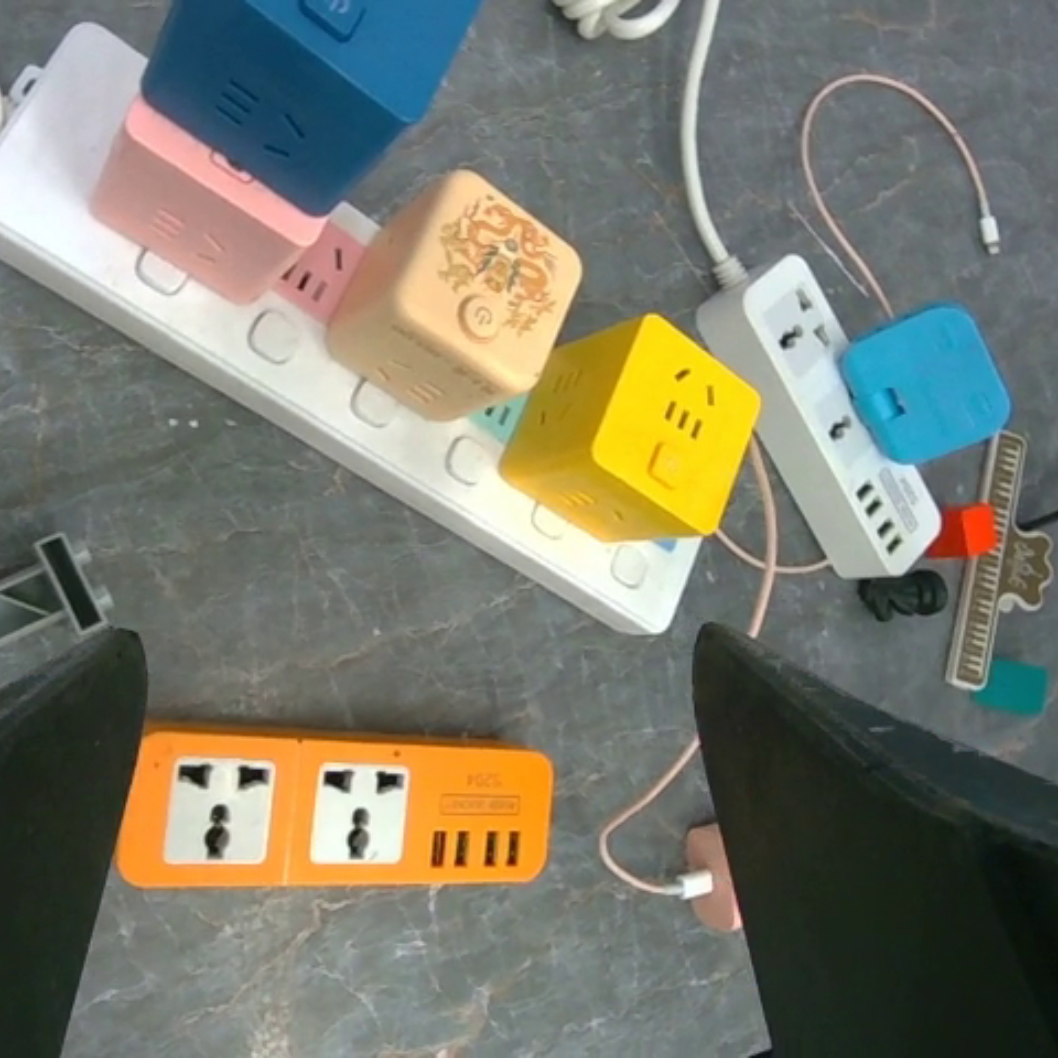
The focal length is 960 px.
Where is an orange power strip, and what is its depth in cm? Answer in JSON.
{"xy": [258, 805], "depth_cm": 31.3}
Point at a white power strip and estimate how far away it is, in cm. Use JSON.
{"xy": [772, 331], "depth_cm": 42.6}
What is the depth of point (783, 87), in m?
0.481
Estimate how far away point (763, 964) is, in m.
0.120
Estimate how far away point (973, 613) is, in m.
0.513
